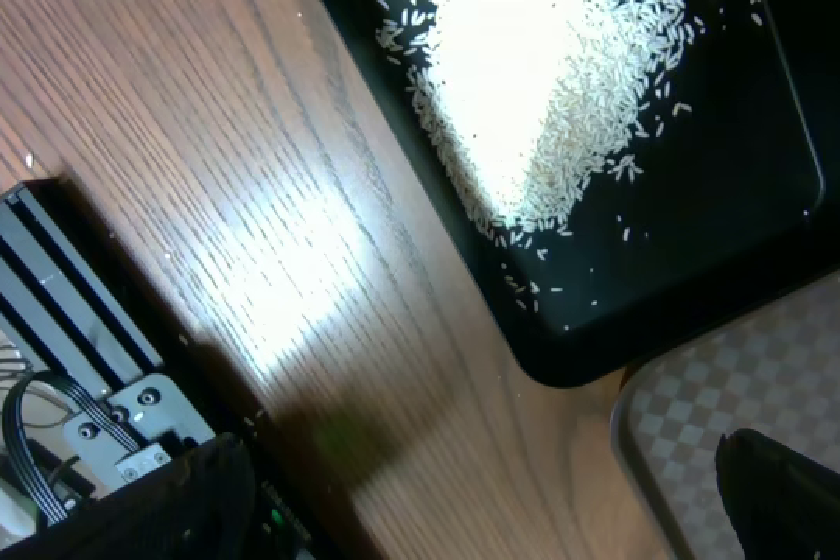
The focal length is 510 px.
[request] How far am I from the black tray near <769, 195>, measured at the fingertips? Measure in meters.
[reply] approx. 0.227 meters
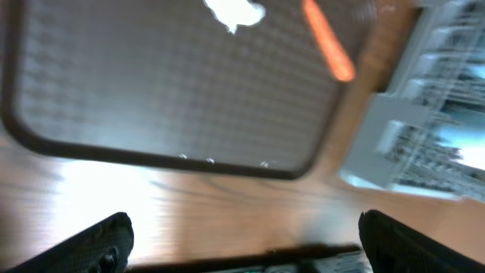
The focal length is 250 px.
[request] How far am I from the small orange carrot near <339, 61>, measured at the fingertips? Measure in meters.
[reply] approx. 0.324 meters
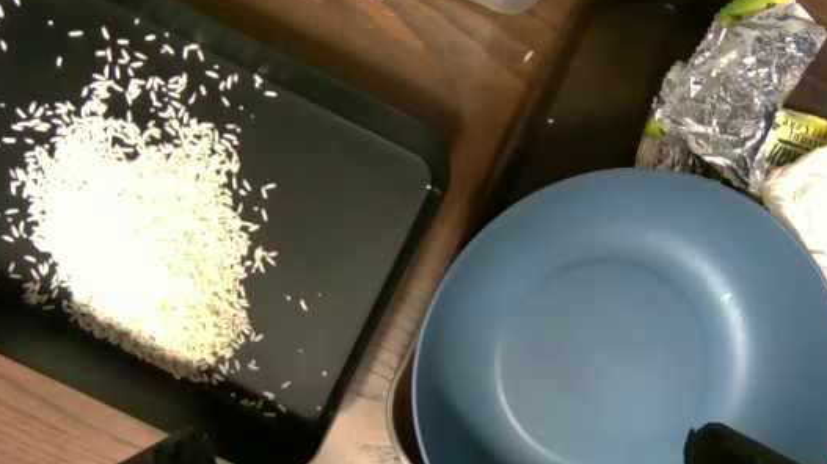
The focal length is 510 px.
[request] How far am I from the black tray near <352, 157>, measured at the fingertips? Measure in meters.
[reply] approx. 0.206 meters
